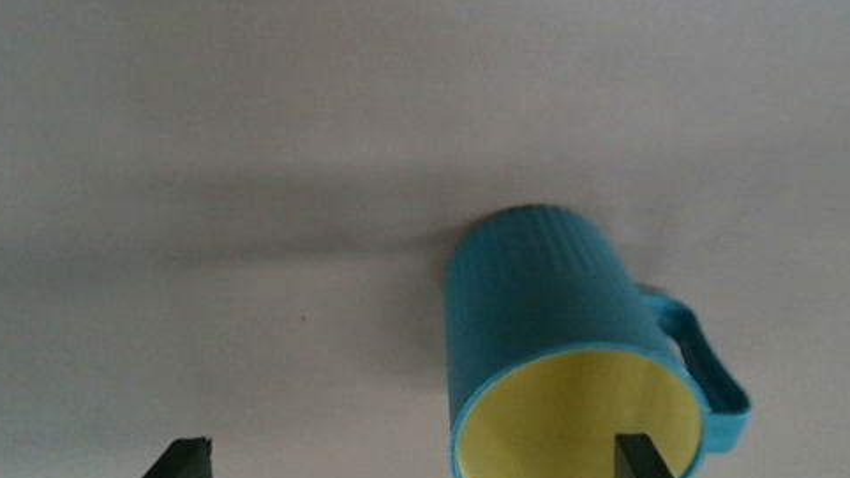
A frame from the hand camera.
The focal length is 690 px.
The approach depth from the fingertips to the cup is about 3.4 centimetres.
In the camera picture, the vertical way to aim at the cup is up.
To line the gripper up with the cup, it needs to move 4.1 centimetres right.
